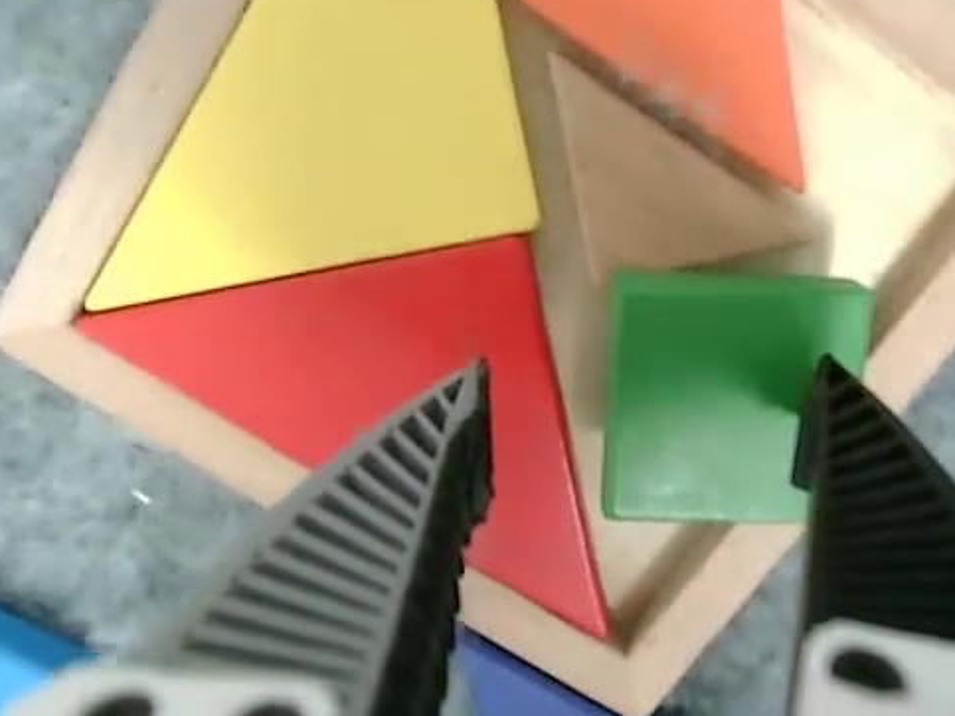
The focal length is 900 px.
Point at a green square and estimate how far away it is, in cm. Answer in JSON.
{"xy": [720, 402], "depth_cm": 11.7}
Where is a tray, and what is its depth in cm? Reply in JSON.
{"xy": [216, 18], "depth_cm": 11.4}
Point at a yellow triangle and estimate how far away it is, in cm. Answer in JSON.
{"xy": [345, 115], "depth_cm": 11.6}
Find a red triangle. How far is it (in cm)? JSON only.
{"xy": [374, 353], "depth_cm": 12.7}
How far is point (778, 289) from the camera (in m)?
0.114
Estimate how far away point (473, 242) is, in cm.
12.3
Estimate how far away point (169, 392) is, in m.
0.130
